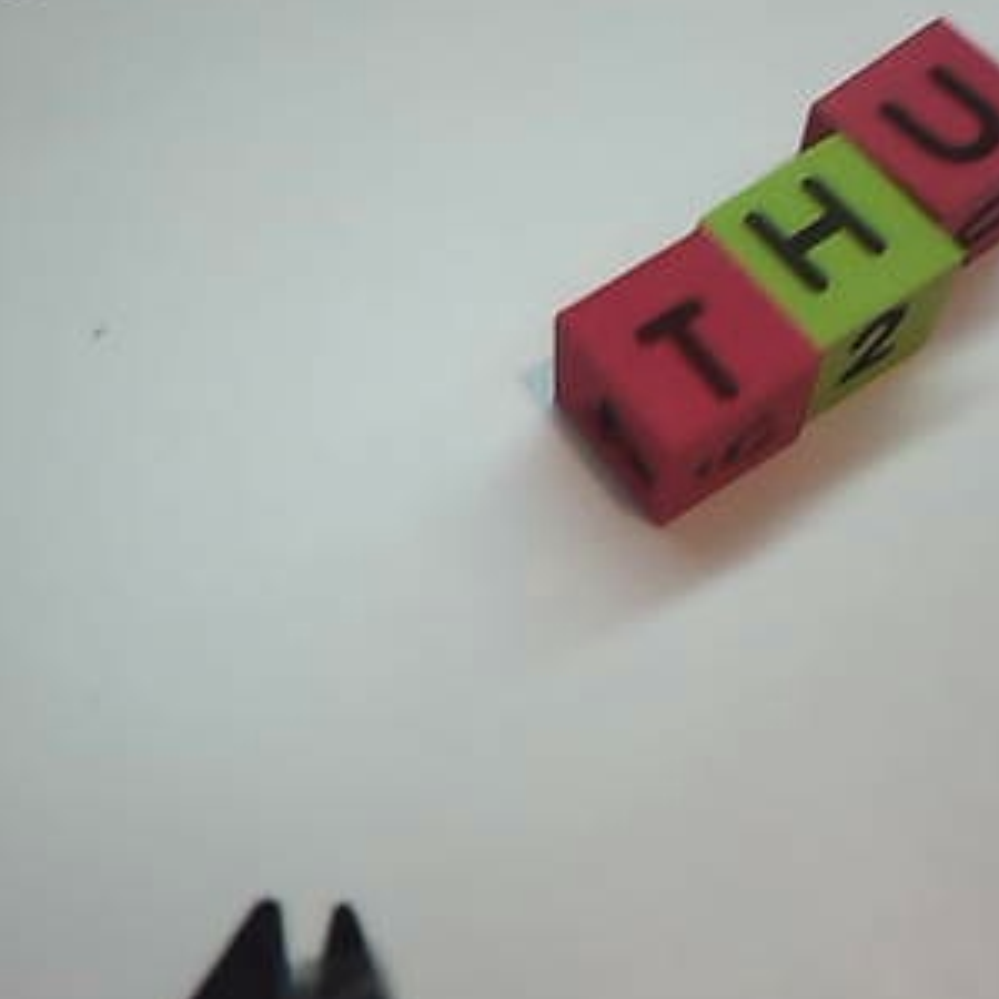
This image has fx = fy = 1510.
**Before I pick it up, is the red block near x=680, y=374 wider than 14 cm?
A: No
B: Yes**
A

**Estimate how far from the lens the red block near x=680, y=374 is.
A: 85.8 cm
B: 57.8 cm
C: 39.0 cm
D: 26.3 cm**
C

